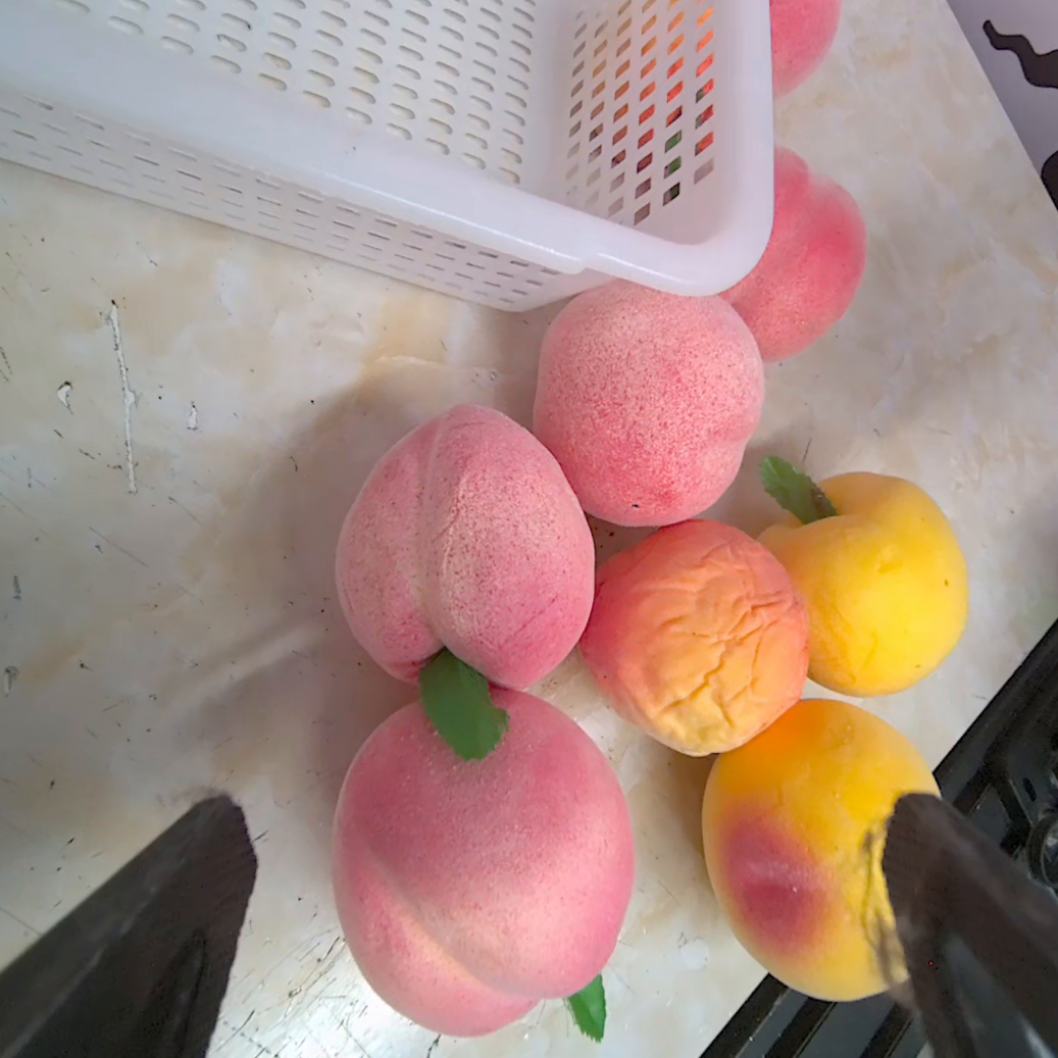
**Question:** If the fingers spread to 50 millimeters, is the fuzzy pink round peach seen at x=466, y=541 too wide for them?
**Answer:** Yes

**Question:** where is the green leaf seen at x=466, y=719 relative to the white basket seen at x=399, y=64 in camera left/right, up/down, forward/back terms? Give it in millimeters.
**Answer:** Right by 44 millimeters, down by 207 millimeters, back by 121 millimeters

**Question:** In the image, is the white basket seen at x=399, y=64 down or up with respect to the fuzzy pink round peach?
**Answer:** Up

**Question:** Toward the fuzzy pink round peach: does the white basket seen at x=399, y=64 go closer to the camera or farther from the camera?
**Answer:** Closer

